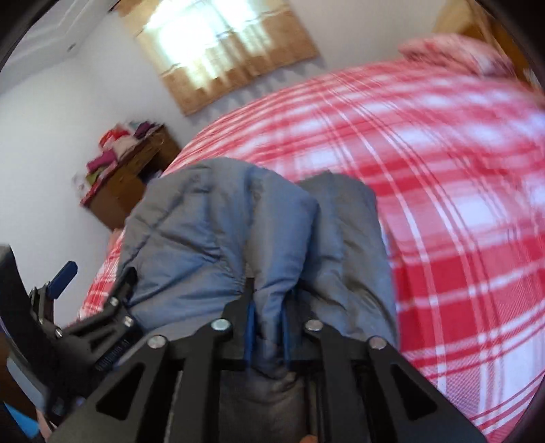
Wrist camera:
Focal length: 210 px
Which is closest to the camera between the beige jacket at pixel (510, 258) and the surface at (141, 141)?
I can't spot any beige jacket.
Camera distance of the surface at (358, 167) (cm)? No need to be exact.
26 centimeters
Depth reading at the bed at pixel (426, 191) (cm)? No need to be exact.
18 centimeters
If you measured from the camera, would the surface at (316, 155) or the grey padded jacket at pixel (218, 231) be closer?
the grey padded jacket at pixel (218, 231)
